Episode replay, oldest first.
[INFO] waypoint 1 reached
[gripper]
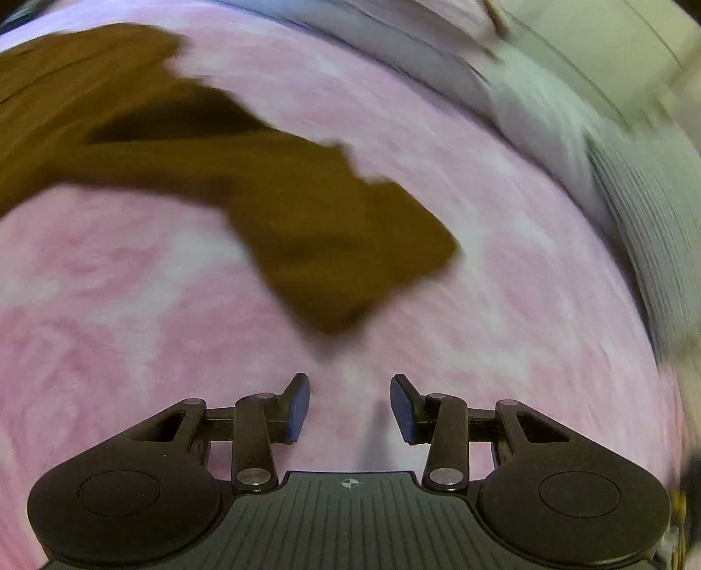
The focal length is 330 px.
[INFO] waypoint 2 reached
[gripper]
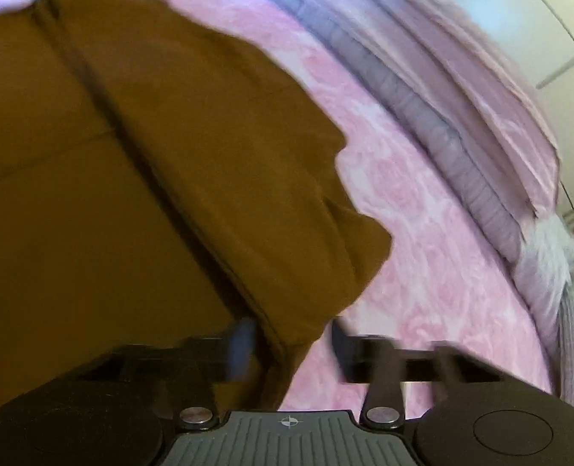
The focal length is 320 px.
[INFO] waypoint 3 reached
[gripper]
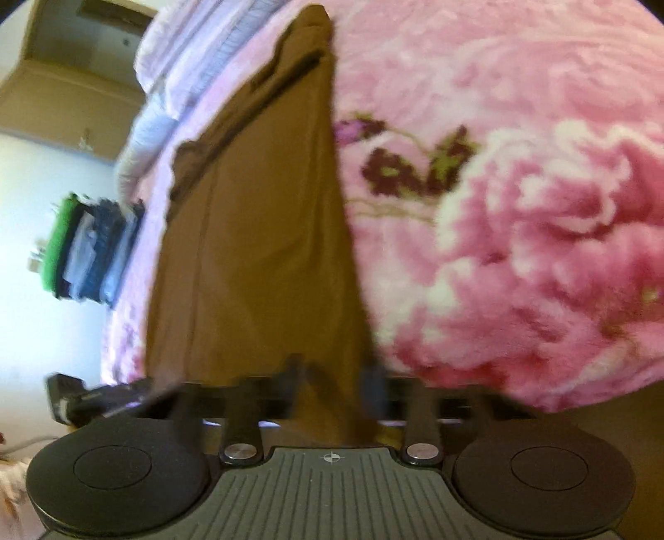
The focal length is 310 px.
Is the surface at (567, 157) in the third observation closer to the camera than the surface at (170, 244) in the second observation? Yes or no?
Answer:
Yes
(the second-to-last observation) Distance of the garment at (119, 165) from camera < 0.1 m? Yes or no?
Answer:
No
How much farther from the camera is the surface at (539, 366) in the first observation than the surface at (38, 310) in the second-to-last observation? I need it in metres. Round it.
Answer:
0.14 m
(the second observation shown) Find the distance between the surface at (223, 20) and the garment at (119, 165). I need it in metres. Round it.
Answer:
0.34 m
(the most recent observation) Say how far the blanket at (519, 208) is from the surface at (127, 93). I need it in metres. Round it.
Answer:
2.96 m
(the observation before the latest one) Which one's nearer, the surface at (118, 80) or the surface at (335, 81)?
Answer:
The surface at (118, 80)
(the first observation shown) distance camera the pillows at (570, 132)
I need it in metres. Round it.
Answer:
0.43 m
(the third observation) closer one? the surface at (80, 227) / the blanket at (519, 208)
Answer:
The blanket at (519, 208)
